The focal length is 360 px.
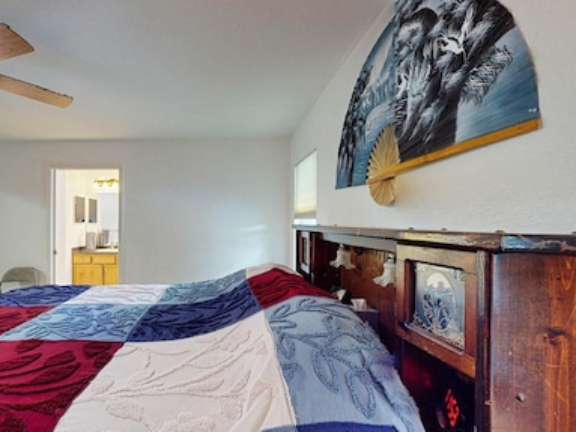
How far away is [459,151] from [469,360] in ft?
1.89

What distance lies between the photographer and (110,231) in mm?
5749

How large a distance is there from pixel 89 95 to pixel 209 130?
1.37 meters

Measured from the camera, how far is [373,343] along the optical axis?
1044 millimetres

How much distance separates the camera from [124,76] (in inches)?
82.6

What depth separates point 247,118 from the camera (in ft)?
10.6

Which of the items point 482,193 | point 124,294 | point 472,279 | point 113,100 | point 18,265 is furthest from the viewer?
point 18,265

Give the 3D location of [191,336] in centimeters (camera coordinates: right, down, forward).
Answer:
(-39, 48, 136)

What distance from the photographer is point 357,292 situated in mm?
1717

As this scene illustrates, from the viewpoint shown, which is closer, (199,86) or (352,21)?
(352,21)

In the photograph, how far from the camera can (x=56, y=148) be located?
3761 mm

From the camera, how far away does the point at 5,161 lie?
3690mm

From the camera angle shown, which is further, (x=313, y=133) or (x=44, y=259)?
(x=44, y=259)

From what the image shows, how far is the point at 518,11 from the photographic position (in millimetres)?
928

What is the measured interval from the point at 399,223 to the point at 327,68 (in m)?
1.23

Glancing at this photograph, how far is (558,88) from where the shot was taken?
32.6 inches

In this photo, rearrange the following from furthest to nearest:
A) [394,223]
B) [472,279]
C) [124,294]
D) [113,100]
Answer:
1. [113,100]
2. [124,294]
3. [394,223]
4. [472,279]

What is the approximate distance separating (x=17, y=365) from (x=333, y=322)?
102 centimetres

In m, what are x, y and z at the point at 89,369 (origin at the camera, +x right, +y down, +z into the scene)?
(-0.63, 0.49, 1.02)

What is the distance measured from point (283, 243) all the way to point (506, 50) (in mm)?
3353

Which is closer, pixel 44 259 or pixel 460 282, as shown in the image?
pixel 460 282

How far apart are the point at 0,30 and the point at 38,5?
0.84 feet

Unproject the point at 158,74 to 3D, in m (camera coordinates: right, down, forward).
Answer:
(-0.82, -0.89, 2.13)
